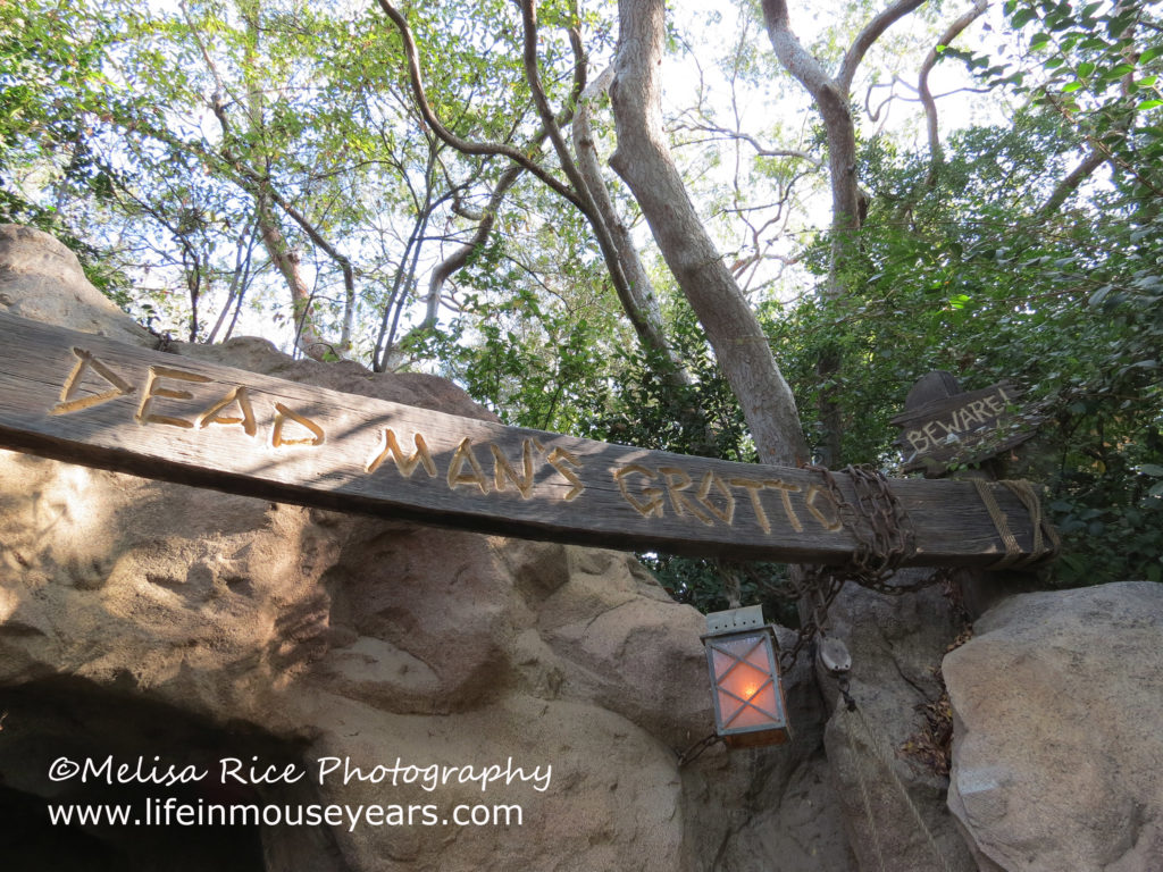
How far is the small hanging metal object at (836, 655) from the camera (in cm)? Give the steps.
Edges: (833, 636), (833, 676)
True size ≈ 17.4 cm
Apparent size = 676 - 636 = 40 px
Focal length ≈ 780 px
Depth = focal length · true size / apparent size = 780 · 17.4 / 40 = 339.3 cm
